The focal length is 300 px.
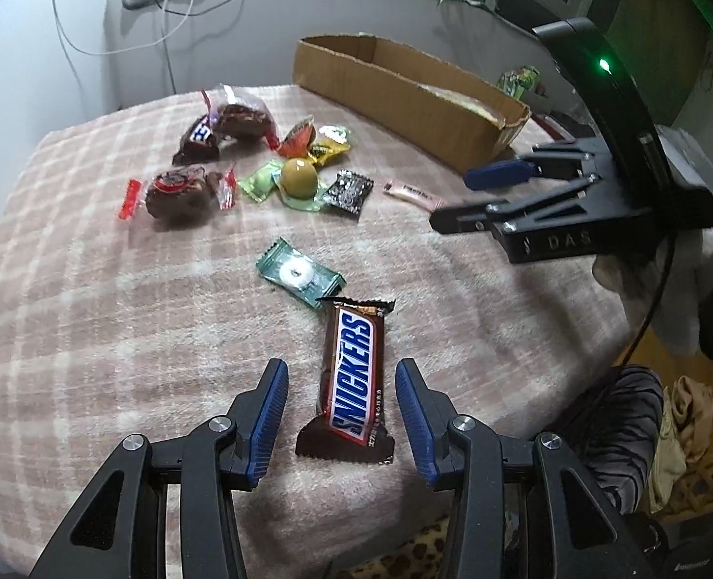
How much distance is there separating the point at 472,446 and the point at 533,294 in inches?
6.42

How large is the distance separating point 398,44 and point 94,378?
0.495 metres

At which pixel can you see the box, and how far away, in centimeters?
(397, 90), 22.8 centimeters

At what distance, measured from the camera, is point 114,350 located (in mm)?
115

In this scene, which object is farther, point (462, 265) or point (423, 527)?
point (462, 265)

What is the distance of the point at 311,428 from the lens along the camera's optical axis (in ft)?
0.366

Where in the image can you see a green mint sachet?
(299,274)

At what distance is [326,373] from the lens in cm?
12.0

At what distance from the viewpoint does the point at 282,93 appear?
0.284 metres

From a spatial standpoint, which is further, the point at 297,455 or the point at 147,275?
the point at 147,275

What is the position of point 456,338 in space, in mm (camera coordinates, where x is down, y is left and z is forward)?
(27, -56, 160)

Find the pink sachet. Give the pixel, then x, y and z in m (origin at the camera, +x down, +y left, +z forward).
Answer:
(412, 194), at (-0.071, -0.042, 0.216)

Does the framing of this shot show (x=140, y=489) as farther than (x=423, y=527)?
No

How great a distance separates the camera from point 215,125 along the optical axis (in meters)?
0.182

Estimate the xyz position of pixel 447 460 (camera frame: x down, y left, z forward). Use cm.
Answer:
(4.4, -2.4, 6.7)

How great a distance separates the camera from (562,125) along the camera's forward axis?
30.11 inches

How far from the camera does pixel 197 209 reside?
16.1 centimetres

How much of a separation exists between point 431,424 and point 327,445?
2.10 inches

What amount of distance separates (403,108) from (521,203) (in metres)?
0.170

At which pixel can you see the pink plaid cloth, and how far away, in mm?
(102, 330), 117 mm

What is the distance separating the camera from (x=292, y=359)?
5.36 inches
